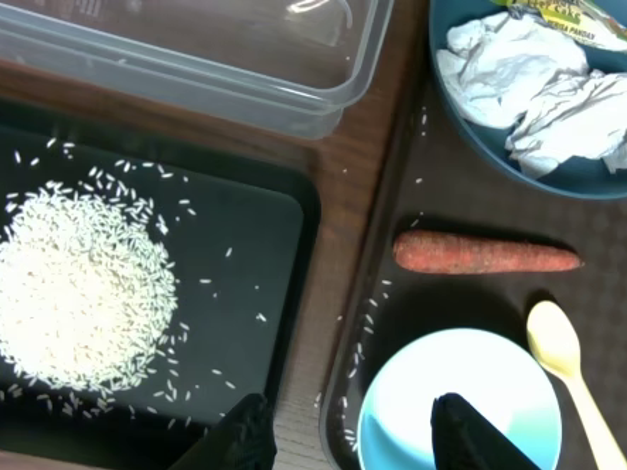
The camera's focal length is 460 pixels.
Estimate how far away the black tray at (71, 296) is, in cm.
27.5
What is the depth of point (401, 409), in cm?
29.9
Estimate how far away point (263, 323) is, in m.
0.298
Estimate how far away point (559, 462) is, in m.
0.312
